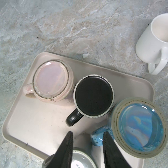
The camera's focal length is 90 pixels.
whats the distance gripper tips -> the tray located at (36,116)
[cm] No need to be exact.

24 cm

